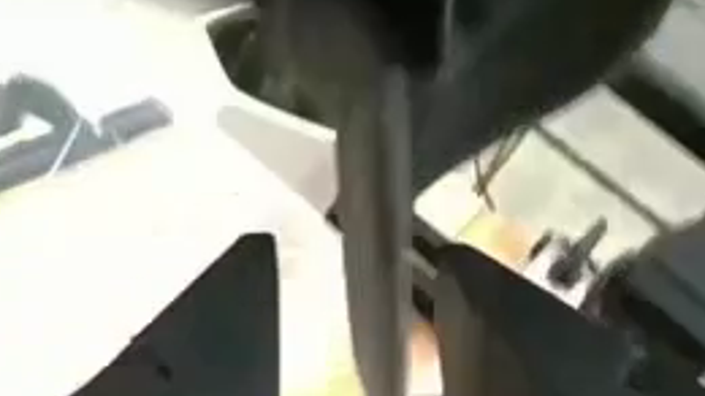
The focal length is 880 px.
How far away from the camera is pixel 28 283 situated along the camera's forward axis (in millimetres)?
516

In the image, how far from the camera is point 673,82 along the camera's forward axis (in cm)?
90.2

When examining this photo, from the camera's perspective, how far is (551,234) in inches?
33.42

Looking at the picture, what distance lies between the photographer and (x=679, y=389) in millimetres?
73

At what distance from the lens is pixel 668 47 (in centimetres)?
94.8

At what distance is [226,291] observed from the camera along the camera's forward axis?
3.47 inches

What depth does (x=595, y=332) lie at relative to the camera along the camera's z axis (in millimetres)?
82

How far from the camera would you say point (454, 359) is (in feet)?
0.33
